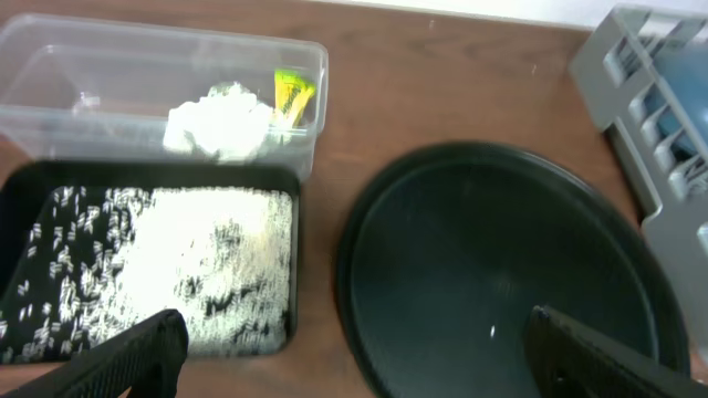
**Question:** Robot, how far forward along the gripper's pointing direction is the shallow black tray at pixel column 38, row 178 from your fingertips? Answer in a sentence.
**Answer:** Measured along the approach axis, the fingertips are short of the shallow black tray at pixel column 38, row 178 by 253 mm.

**Question:** Please say whether the shallow black tray at pixel column 38, row 178 lies to the right of the robot's hand.
**Answer:** no

**Question:** Does the TCP fall short of the rice-filled black tray at pixel column 100, row 265 after 260 mm along its heading?
**Answer:** no

**Question:** Should the jaws be shifted right to match up with the rice-filled black tray at pixel column 100, row 265?
**Answer:** no

